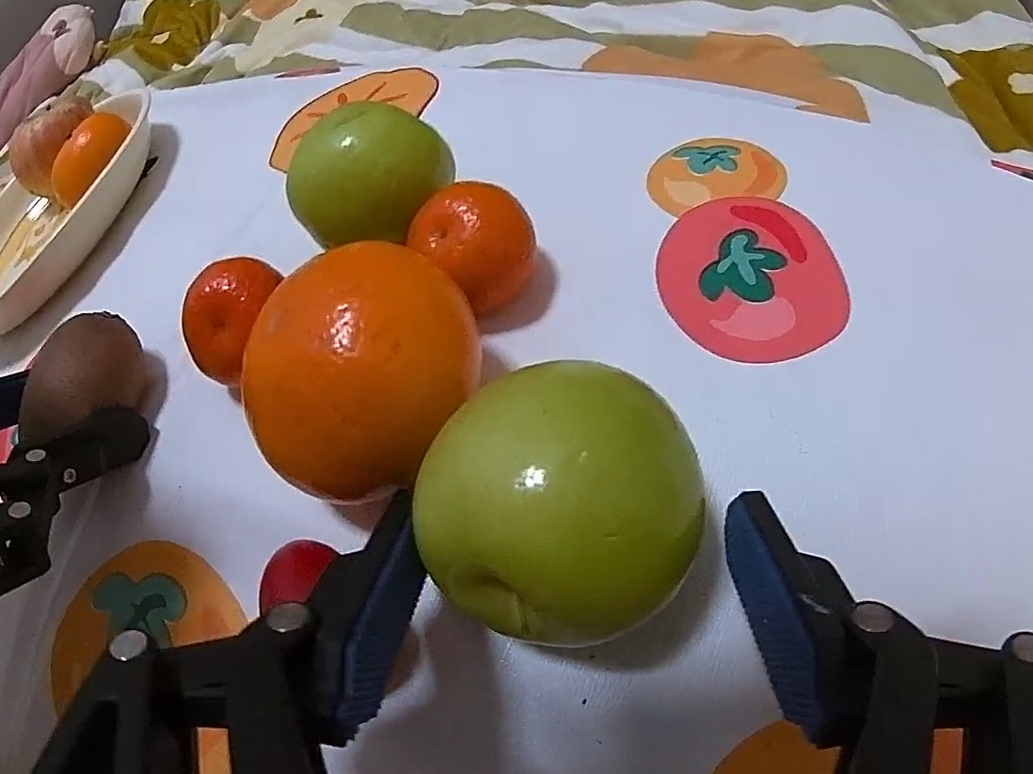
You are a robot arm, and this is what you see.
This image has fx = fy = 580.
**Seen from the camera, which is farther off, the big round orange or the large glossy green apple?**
big round orange

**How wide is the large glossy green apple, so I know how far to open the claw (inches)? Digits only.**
2.0

